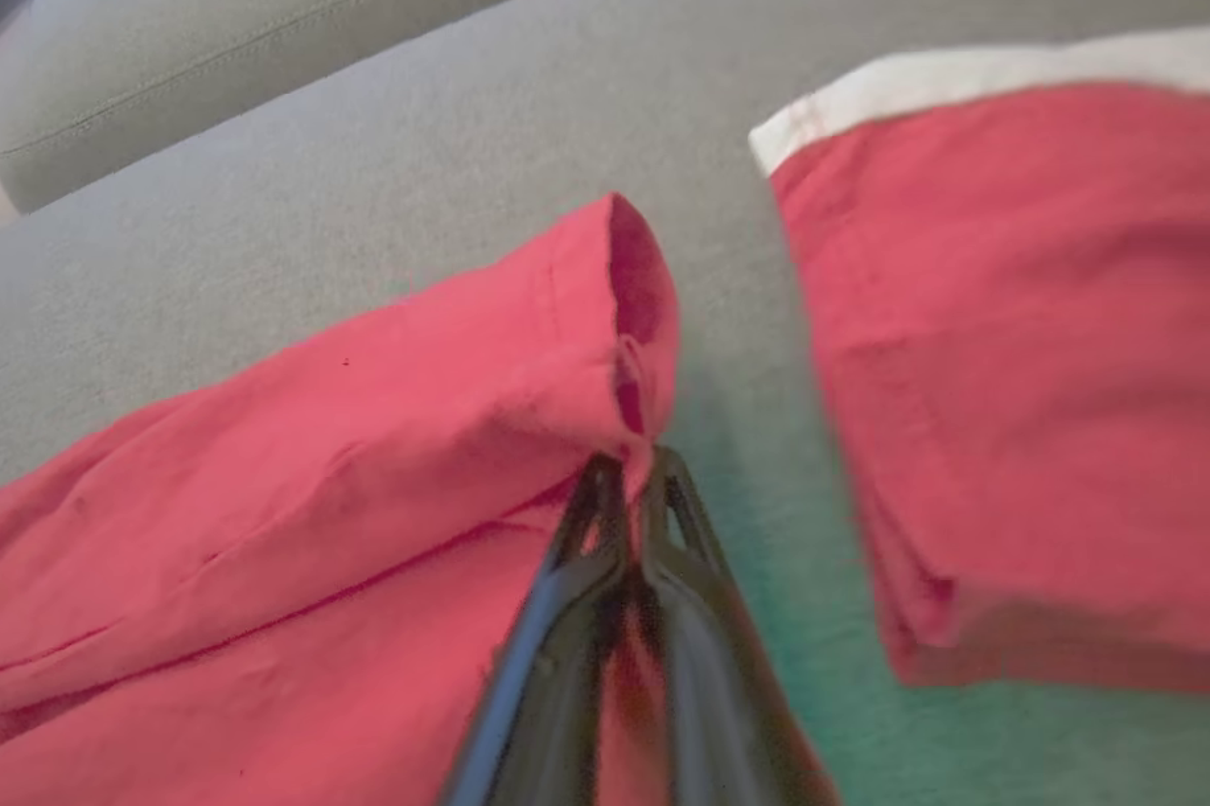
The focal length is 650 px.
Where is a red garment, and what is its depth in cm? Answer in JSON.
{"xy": [1134, 274], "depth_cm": 12.8}
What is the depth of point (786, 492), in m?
0.166
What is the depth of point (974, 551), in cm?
11.8
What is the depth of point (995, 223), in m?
0.141
